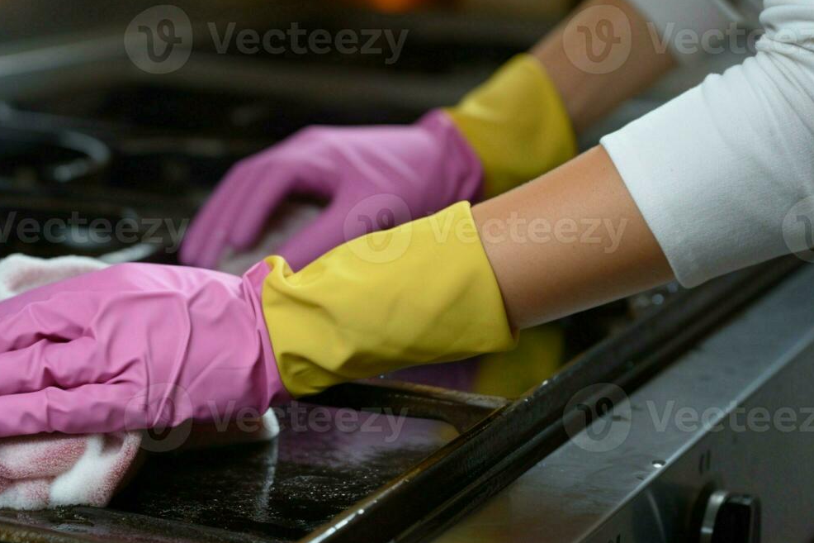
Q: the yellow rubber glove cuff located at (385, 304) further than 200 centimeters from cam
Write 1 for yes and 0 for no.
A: 0
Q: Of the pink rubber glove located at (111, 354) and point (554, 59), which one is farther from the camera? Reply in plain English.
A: Between point (554, 59) and the pink rubber glove located at (111, 354), the greater distance from the camera belongs to point (554, 59).
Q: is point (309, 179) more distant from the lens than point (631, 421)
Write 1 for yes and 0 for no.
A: 1
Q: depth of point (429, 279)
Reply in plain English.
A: From where the picture was taken, point (429, 279) is about 94.9 centimeters away.
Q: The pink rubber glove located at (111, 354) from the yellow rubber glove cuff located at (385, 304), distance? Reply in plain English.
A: The estimated distance from the yellow rubber glove cuff located at (385, 304) to the pink rubber glove located at (111, 354) is 13.1 centimeters.
